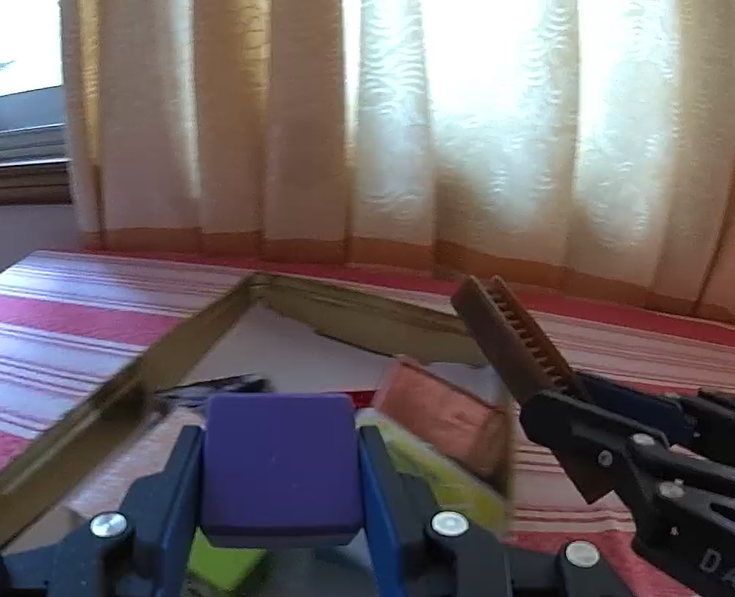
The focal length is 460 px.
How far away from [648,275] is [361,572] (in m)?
0.531

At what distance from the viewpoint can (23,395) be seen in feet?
0.772

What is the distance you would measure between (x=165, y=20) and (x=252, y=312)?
30.3 centimetres

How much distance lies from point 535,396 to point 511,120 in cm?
37.4

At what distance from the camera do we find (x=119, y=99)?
395 millimetres

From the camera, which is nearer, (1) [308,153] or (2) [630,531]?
(2) [630,531]

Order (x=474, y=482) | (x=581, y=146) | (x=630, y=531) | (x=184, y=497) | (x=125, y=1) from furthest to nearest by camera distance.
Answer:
(x=581, y=146), (x=125, y=1), (x=630, y=531), (x=474, y=482), (x=184, y=497)

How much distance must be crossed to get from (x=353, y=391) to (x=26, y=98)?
69.1 centimetres

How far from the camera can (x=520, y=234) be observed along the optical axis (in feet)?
1.615

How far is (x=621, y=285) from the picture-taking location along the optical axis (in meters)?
0.528

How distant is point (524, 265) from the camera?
0.511 m

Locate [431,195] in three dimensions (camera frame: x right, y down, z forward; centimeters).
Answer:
(6.9, -10.7, 46.5)

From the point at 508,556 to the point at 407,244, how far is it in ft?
1.423

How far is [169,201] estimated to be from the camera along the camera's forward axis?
0.456 metres

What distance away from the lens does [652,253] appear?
1.652 feet

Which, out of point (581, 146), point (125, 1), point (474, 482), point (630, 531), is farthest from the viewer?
point (581, 146)

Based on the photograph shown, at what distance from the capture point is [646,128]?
1.405ft

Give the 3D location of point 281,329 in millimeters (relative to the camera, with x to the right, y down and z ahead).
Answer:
(-65, 24, 338)

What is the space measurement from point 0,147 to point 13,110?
87 mm

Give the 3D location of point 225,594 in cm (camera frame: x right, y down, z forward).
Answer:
(-4.5, 10.2, 12.7)

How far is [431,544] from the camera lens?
7.5 cm

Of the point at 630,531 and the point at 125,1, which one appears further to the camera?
the point at 125,1

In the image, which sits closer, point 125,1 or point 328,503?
point 328,503
